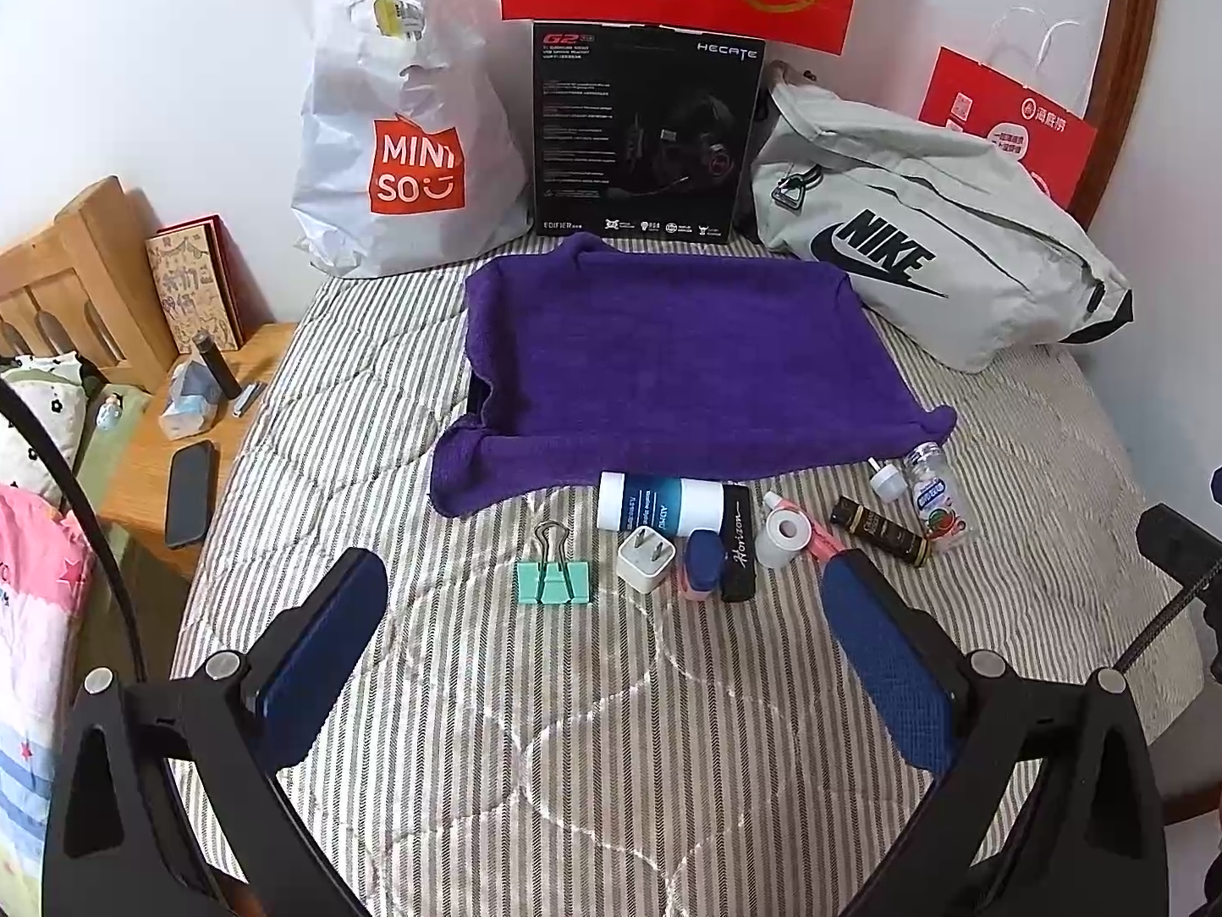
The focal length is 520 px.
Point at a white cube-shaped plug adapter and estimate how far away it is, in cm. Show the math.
Location: (646, 560)
Opposite edges: (620, 542), (670, 578)
Size in the image = sqrt((670 - 620)^2 + (578 - 542)^2) = 62 px
True size ≈ 3.6 cm
Depth = focal length * true size / size in the image = 520 * 3.6 / 62 = 30.2 cm
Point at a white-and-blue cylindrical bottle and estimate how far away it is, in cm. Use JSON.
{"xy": [661, 505], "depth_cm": 30.1}
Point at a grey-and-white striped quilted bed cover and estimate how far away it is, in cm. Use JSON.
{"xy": [614, 748], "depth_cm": 23.4}
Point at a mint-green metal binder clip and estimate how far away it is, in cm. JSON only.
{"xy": [553, 579], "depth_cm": 28.9}
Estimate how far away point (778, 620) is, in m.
0.28
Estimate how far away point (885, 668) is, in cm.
7.6
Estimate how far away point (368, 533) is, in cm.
31.2
